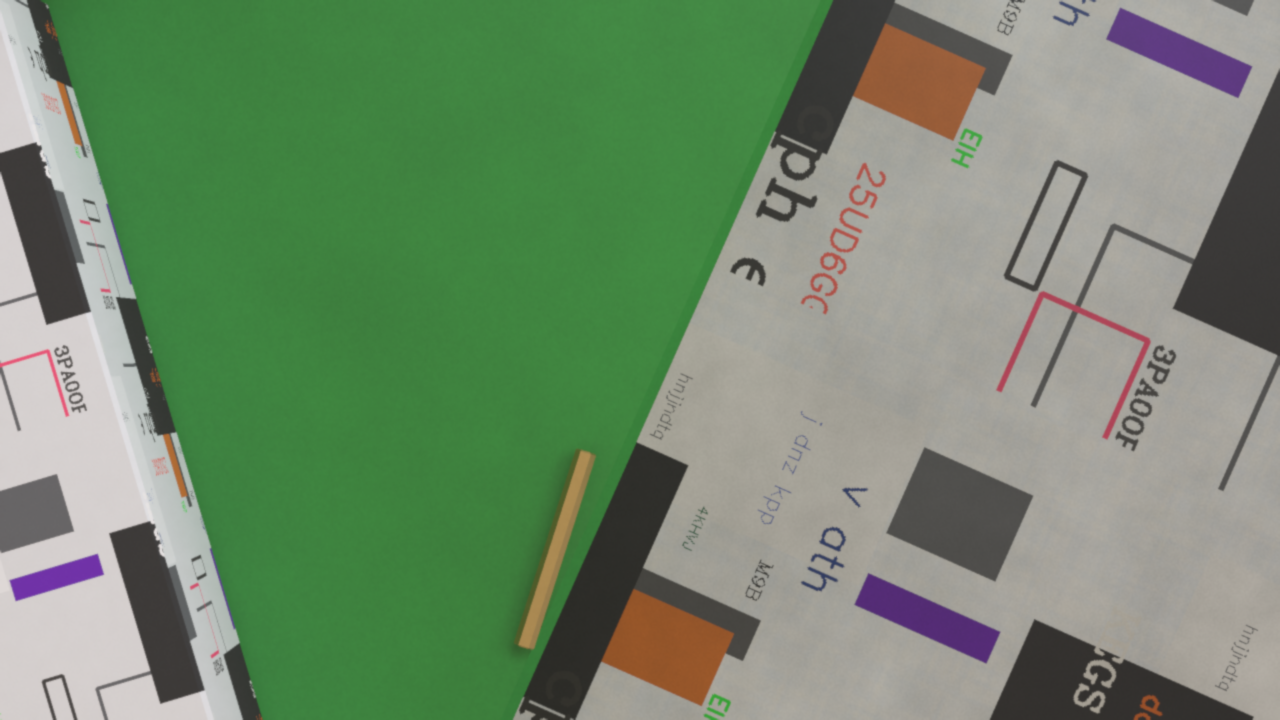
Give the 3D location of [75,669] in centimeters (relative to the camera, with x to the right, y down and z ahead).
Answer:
(-8.8, 4.8, 55.4)

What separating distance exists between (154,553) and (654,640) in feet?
2.57

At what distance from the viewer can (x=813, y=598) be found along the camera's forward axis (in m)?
1.33

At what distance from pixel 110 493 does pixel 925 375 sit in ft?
2.62

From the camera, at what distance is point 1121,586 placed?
1330mm

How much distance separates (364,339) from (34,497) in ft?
0.26

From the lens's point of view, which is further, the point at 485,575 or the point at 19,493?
the point at 485,575

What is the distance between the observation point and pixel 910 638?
52.37 inches

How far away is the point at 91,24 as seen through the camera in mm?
611

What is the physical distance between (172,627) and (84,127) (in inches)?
3.99

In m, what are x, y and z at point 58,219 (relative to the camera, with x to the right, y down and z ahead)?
(-0.091, -0.022, 0.554)

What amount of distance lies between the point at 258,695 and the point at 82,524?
69 millimetres

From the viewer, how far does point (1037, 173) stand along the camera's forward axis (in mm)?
1330

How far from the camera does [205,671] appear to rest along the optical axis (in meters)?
0.56

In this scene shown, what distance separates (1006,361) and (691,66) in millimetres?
732

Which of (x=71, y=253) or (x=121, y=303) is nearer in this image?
(x=71, y=253)

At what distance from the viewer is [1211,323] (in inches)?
52.36

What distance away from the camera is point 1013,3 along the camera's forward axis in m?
1.33

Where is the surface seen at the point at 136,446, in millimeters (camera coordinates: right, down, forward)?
(-79, 14, 560)

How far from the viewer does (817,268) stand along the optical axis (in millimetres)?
1330
